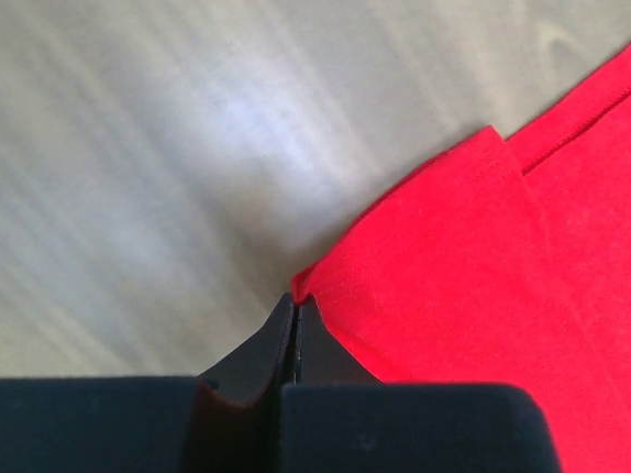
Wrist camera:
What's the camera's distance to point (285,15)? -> 16.0 cm.
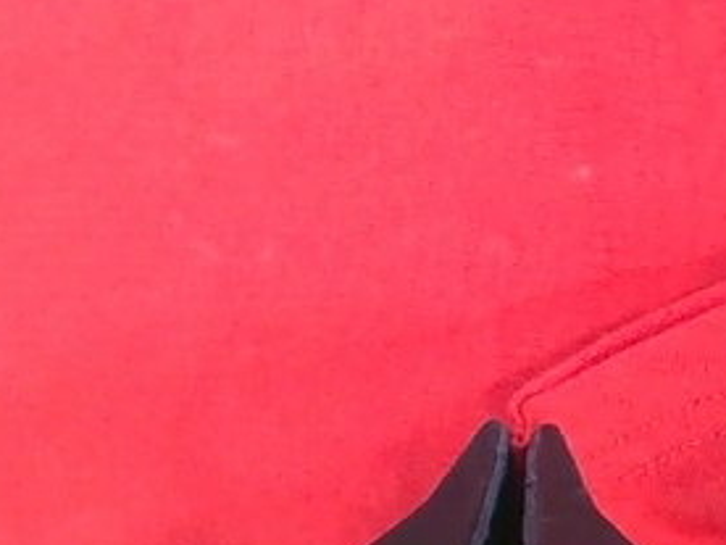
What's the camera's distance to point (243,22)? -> 19.4 cm.
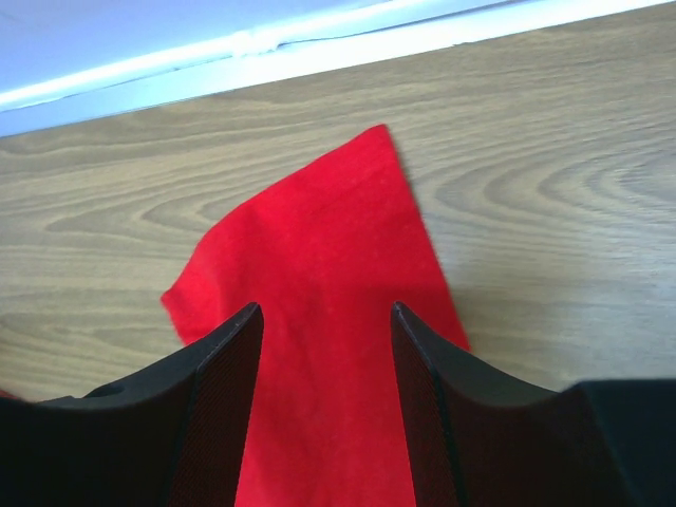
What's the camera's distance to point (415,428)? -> 10.5 cm.
